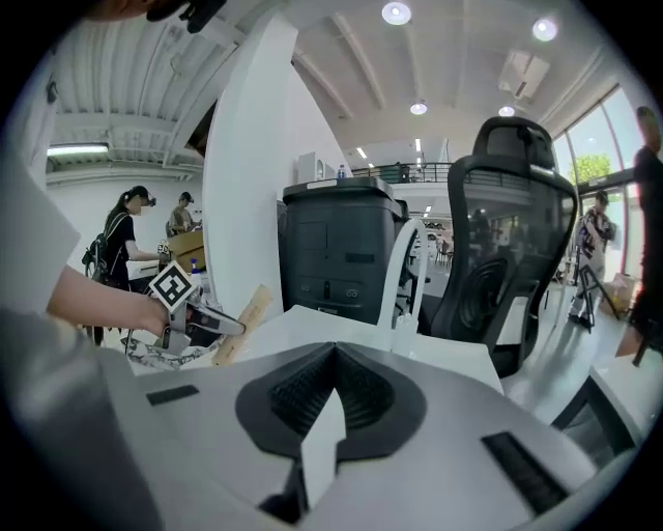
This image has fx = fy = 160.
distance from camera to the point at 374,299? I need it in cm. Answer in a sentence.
Looking through the camera, the point at 374,299 is about 66 centimetres away.
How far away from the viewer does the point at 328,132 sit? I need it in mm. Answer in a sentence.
From the viewpoint of this photo, the point at 328,132 is 2575 millimetres away.
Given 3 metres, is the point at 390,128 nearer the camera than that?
nope
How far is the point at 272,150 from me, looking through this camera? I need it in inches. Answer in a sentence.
The distance from the camera to the point at 272,150 is 24 inches.
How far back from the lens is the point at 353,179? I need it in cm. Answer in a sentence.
The range from the camera to the point at 353,179 is 55 centimetres.
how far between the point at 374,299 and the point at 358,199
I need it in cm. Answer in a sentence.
The 3D distance between the point at 374,299 and the point at 358,199 comes to 43 centimetres.
